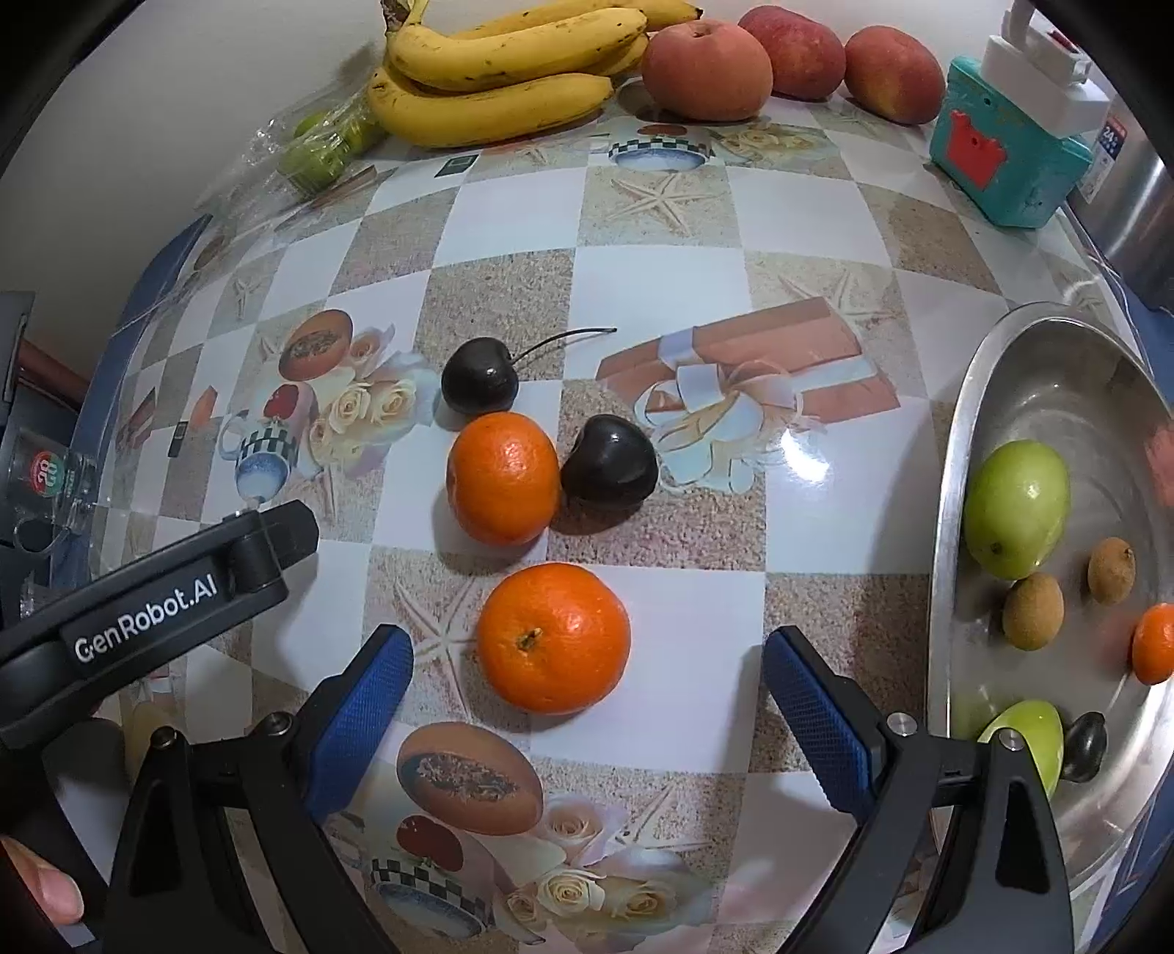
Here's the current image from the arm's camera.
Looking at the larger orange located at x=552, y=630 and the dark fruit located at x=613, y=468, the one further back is the dark fruit.
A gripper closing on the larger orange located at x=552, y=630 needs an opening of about 3.8 cm.
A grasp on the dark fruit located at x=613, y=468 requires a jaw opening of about 2.5 cm.
